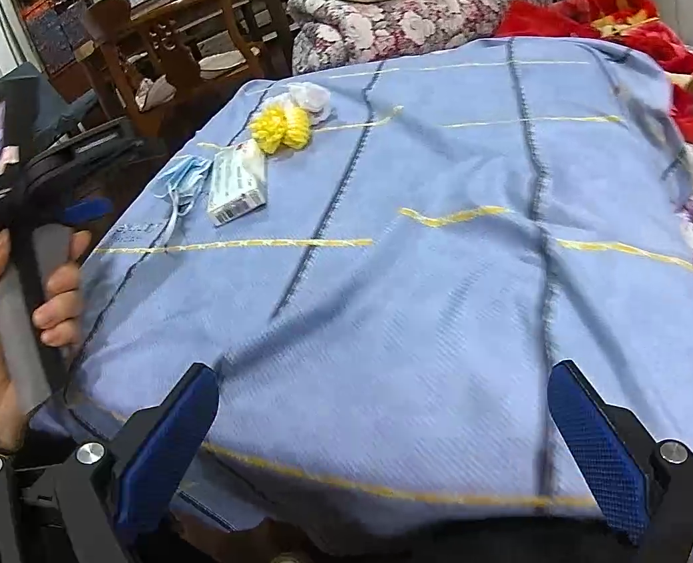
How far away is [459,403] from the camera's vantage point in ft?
0.557

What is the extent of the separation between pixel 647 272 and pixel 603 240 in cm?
3.2

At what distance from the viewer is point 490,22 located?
979 millimetres

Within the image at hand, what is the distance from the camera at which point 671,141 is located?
1.219 feet

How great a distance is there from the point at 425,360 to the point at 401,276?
54 millimetres

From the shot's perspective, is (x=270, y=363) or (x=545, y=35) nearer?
(x=270, y=363)

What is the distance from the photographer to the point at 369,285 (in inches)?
8.93

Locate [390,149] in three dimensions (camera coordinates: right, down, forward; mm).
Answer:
(35, -107, 321)

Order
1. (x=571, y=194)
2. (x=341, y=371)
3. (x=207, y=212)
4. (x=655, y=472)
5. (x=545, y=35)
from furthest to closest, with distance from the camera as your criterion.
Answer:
1. (x=545, y=35)
2. (x=207, y=212)
3. (x=571, y=194)
4. (x=341, y=371)
5. (x=655, y=472)

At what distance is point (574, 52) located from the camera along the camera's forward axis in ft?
1.253

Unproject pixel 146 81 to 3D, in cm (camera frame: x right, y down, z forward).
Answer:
(-72.2, -68.1, 120.0)

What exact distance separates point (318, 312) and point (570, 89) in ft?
1.031

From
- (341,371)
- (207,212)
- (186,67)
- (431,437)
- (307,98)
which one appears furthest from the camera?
(186,67)

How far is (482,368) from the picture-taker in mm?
177

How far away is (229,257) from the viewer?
0.942 ft

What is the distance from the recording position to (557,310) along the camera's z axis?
18.2 centimetres

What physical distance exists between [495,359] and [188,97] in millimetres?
1181

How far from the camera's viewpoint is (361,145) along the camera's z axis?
0.338 m

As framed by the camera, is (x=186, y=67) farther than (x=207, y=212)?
Yes

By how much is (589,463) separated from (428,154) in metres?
0.260

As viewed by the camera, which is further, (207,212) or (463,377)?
(207,212)

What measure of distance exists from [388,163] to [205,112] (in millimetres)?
1077

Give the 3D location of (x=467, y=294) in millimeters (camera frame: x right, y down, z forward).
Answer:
(61, 7, 204)
